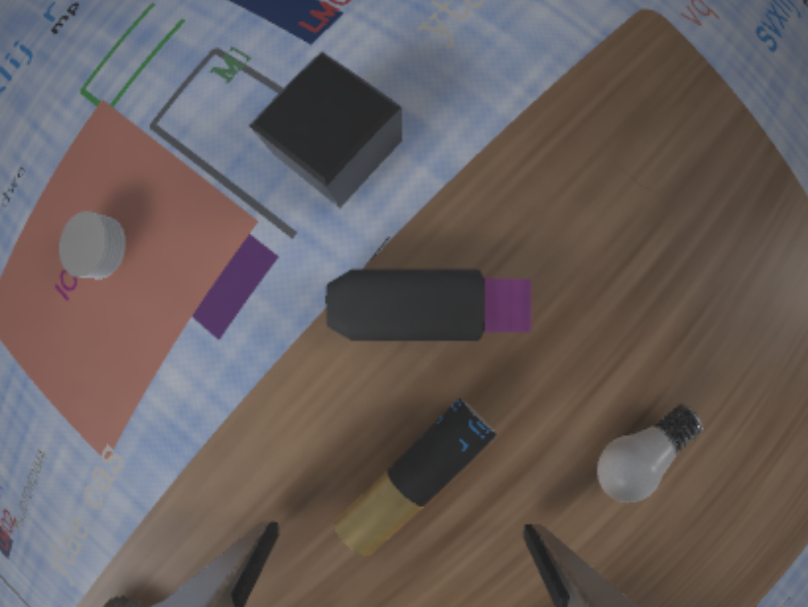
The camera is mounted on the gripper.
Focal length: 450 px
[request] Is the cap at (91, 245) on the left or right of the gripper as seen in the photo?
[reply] left
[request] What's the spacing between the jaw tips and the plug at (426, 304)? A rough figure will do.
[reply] 7 cm
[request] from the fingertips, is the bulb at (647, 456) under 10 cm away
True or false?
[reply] true
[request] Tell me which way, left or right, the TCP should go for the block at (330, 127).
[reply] left
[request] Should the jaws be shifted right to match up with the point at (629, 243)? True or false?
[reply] true
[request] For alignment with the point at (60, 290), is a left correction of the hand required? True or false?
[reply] true
